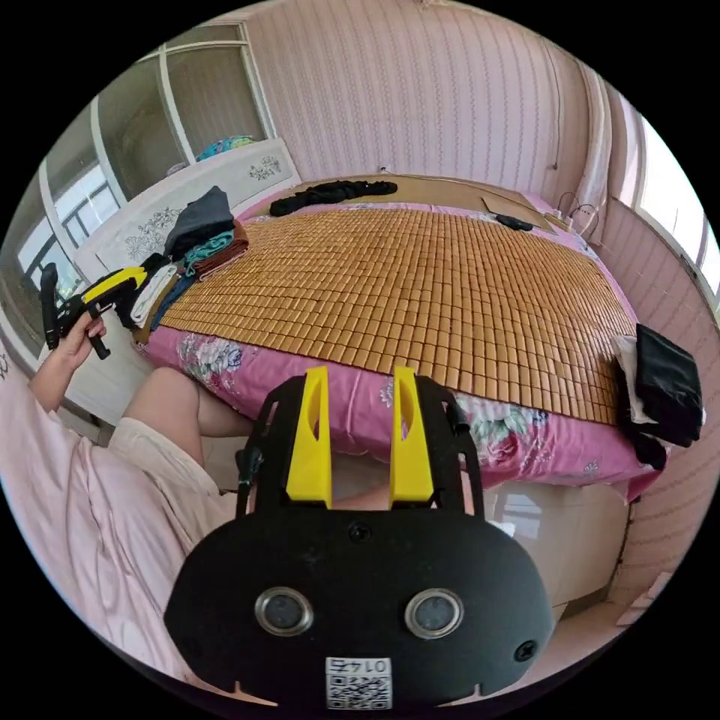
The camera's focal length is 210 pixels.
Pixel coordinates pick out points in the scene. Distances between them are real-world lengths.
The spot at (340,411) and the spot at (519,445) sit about 30 cm from each other.
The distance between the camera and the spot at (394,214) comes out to 72 cm.
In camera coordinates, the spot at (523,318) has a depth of 37 cm.
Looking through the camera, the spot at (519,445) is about 26 cm away.
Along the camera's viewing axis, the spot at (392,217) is 70 cm out.
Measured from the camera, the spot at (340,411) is 34 cm away.
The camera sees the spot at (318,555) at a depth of 4 cm.
